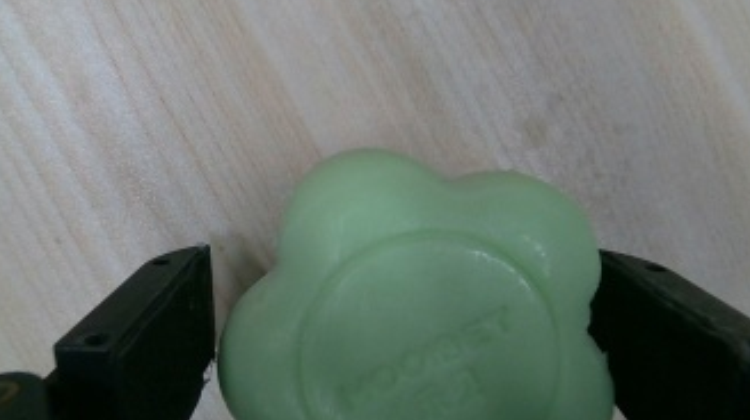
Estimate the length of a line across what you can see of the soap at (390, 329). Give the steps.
Actual span ~ 5.5 cm
Endpoints: (225, 329), (586, 329)
Span in the image = 586 - 225 = 361 px
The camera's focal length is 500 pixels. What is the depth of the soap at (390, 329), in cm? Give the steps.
Depth = focal length * actual span / span in the image = 500 * 5.5 / 361 = 7.6 cm
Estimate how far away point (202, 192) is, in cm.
10.3
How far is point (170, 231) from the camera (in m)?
0.104
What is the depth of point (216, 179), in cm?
10.3
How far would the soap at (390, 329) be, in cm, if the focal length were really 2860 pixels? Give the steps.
Depth = focal length * actual span / span in the image = 2860 * 5.5 / 361 = 43.6 cm
